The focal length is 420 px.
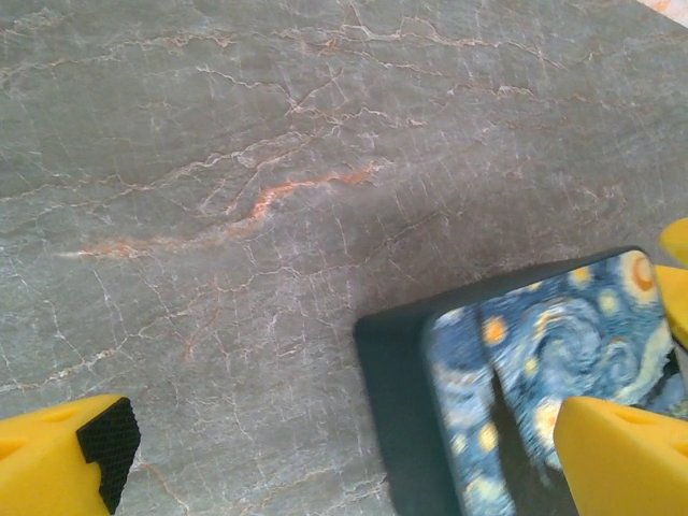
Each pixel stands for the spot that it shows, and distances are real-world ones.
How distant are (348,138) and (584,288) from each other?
160 millimetres

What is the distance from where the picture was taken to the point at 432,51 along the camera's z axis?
0.304 metres

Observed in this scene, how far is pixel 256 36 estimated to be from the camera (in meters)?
0.249

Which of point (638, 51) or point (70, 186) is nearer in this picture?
point (70, 186)

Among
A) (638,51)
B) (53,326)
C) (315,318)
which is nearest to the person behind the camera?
(53,326)

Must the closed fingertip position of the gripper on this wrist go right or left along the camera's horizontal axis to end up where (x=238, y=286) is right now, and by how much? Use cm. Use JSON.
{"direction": "left", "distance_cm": 5.5}

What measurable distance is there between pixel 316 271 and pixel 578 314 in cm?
14.2

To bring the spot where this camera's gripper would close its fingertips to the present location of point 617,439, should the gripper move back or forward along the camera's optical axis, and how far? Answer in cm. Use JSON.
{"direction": "back", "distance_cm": 1.9}

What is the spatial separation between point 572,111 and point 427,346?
11.52 inches

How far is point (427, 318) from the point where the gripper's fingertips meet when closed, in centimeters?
9.8

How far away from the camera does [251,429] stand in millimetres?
217

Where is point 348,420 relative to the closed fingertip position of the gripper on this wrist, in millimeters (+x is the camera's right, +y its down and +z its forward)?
(5, 57, 146)

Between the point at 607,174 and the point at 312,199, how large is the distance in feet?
0.922

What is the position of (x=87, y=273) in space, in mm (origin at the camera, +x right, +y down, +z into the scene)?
(-118, 7, 197)

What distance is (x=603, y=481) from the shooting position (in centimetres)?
7.8

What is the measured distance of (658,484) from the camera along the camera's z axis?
6.5 centimetres

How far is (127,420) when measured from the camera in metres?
0.091

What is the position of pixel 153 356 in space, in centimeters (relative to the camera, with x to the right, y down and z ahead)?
(-9.0, 4.7, 20.4)

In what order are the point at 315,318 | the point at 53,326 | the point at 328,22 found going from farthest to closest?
the point at 328,22
the point at 315,318
the point at 53,326

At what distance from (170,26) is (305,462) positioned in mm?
248

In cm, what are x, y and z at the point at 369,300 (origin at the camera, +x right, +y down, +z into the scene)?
(1.8, 2.5, 25.6)

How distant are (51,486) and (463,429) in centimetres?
15.5

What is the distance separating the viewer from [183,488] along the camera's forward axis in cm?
20.1

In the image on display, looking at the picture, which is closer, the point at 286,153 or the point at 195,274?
the point at 195,274

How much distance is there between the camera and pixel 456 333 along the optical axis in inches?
7.33

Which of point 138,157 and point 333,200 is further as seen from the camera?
point 333,200

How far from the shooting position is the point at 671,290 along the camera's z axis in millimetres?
254
